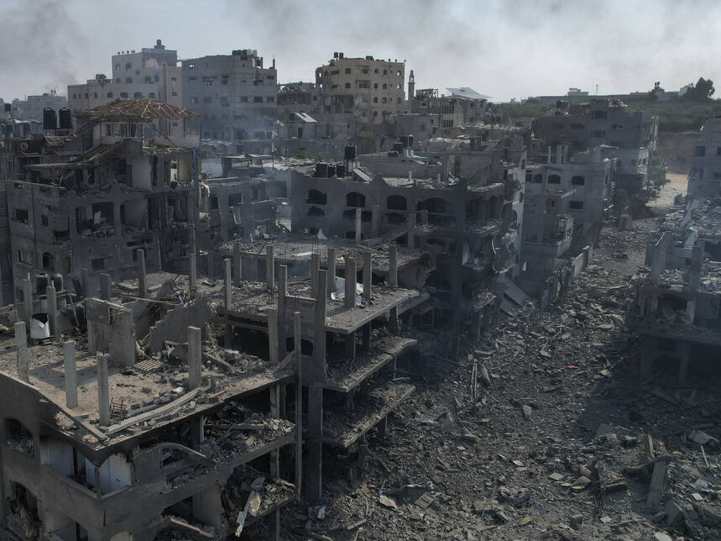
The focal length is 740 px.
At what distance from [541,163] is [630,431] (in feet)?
121

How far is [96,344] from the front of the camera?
927 inches

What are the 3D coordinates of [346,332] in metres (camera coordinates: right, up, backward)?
(-0.50, -2.14, -25.84)

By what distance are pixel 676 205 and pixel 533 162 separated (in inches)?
625

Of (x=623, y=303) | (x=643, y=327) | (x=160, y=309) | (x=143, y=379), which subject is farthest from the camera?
(x=623, y=303)

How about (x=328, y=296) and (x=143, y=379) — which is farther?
(x=328, y=296)

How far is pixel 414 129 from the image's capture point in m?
78.6

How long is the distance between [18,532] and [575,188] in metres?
50.4

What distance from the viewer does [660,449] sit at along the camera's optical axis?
28.5 metres

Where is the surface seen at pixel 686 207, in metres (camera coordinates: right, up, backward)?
(25.79, 4.97, -59.86)

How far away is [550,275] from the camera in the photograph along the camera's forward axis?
4961cm

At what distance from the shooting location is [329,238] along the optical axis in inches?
1718

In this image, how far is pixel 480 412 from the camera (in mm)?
33135

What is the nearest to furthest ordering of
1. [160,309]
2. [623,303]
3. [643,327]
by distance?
[160,309], [643,327], [623,303]

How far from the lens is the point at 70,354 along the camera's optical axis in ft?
62.1

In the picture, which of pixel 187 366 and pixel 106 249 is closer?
pixel 187 366

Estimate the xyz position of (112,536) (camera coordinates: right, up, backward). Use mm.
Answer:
(-6081, -6498, -18123)

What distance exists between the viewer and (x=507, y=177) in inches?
1811

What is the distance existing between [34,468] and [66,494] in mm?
1670

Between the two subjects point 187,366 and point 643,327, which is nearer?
point 187,366

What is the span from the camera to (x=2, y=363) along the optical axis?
2232cm

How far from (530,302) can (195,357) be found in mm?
31542

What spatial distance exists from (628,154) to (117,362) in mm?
61870
